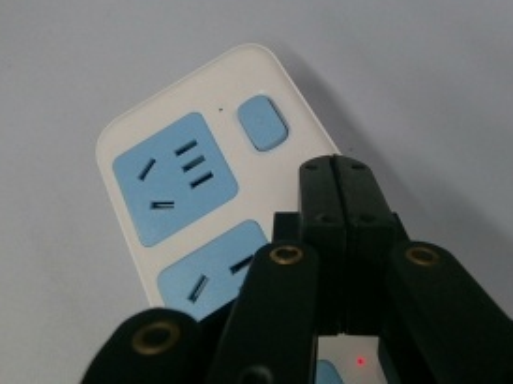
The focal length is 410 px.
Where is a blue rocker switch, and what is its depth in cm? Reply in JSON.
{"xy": [263, 124], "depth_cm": 12.6}
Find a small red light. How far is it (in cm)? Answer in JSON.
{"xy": [360, 362], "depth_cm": 8.0}
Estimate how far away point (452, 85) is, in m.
0.150
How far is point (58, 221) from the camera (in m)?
0.165
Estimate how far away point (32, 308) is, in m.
0.155
